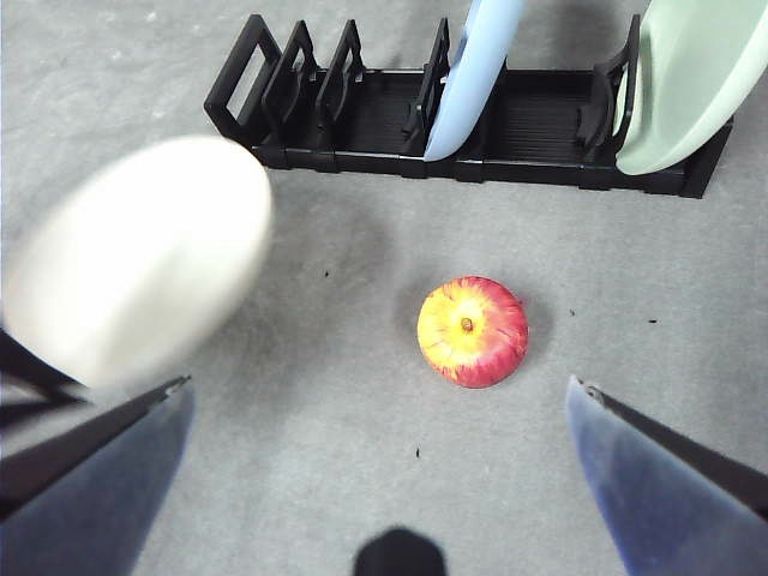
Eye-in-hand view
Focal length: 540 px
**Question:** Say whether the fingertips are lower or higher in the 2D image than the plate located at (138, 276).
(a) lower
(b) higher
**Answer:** a

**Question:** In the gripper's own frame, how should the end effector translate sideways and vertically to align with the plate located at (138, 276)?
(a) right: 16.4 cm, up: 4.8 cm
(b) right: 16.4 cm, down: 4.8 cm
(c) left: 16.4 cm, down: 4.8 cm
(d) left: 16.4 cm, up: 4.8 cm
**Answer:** c

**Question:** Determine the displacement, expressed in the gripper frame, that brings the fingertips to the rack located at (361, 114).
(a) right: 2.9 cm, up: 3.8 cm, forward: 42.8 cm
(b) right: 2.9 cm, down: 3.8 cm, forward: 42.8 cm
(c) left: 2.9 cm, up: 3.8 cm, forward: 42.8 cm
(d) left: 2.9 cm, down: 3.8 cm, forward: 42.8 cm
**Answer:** c

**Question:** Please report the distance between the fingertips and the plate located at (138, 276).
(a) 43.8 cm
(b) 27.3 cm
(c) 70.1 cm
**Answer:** b

